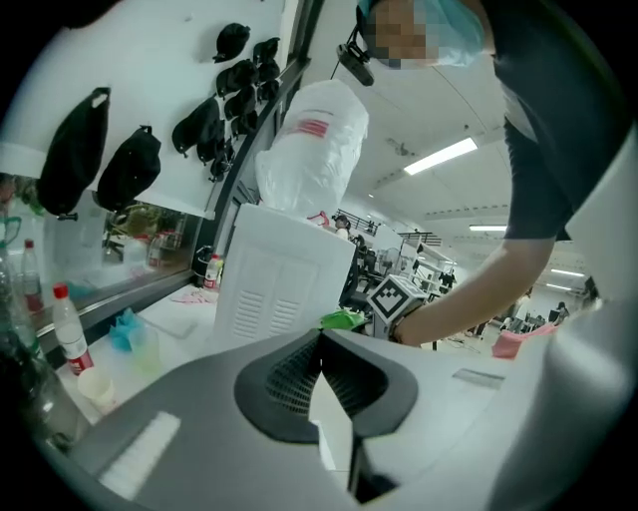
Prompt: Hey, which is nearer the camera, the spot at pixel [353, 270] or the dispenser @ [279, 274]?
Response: the dispenser @ [279, 274]

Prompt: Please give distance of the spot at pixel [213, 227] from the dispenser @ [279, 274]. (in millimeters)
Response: about 795 millimeters

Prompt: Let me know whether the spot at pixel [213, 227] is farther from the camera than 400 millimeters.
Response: yes

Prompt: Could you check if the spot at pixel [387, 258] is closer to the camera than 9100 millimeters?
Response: yes

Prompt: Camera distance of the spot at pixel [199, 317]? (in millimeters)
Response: about 486 millimeters

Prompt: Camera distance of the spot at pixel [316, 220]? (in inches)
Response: about 15.5 inches

